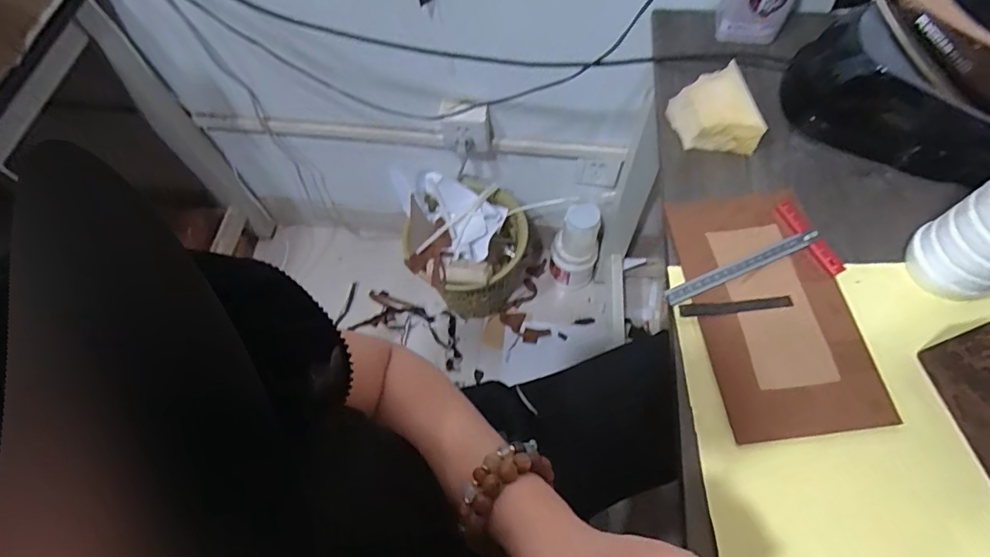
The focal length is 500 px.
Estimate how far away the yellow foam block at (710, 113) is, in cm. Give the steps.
Endpoints: (704, 73), (746, 156)
Actual size ≈ 10.2 cm
Size in pixels = sqrt((746 - 704)^2 + (156 - 73)^2) = 93 px
Distance from the camera = focal length * actual size / size in pixels = 500 * 10.2 / 93 = 54.8 cm
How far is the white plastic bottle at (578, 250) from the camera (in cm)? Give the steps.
Endpoints: (580, 203), (569, 288)
Actual size ≈ 20.1 cm
Size in pixels = sqrt((580 - 569)^2 + (288 - 203)^2) = 86 px
Distance from the camera = focal length * actual size / size in pixels = 500 * 20.1 / 86 = 116.9 cm
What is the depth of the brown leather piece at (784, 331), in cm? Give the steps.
Endpoints: (744, 195), (821, 435)
Actual size ≈ 23.7 cm
Size in pixels = sqrt((821 - 744)^2 + (435 - 195)^2) = 252 px
Distance from the camera = focal length * actual size / size in pixels = 500 * 23.7 / 252 = 47.0 cm
